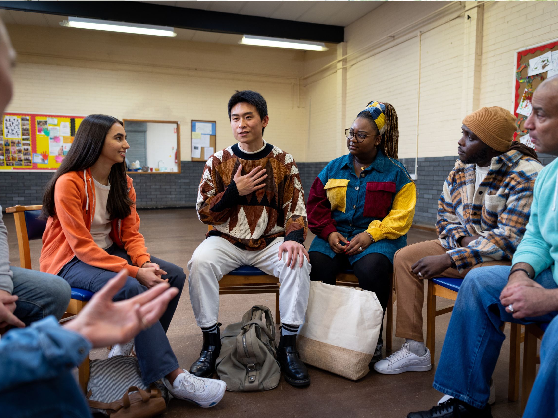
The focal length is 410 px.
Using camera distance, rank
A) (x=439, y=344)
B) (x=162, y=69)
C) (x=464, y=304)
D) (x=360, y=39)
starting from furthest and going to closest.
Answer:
1. (x=162, y=69)
2. (x=360, y=39)
3. (x=439, y=344)
4. (x=464, y=304)

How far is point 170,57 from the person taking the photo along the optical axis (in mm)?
9786

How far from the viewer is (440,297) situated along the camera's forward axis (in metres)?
3.29

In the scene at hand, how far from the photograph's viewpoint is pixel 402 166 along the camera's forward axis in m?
2.43

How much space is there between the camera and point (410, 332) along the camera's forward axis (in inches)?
78.6

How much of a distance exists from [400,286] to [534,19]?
448 centimetres

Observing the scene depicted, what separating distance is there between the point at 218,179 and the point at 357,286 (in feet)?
3.28

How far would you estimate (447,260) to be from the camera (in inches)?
73.7

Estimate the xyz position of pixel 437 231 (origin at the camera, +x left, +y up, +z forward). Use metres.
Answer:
(-0.84, -0.12, 2.15)

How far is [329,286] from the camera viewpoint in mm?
2053

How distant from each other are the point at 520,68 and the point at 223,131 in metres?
6.96

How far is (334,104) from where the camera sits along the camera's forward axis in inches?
367

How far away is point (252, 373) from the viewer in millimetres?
1896

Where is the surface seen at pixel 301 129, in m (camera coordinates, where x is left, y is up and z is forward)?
(-0.59, 2.10, 10.93)

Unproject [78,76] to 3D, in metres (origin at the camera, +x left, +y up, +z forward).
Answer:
(4.41, 2.92, 9.25)

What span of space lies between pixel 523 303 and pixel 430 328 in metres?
0.79

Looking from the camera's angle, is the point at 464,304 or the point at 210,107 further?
the point at 210,107

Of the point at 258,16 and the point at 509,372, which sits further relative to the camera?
the point at 258,16

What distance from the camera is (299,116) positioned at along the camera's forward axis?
428 inches

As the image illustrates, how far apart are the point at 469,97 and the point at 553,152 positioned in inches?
189

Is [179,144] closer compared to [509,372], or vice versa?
[509,372]

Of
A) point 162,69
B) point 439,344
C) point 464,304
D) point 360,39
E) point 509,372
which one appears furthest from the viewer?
point 162,69

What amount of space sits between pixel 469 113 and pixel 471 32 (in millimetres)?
1082
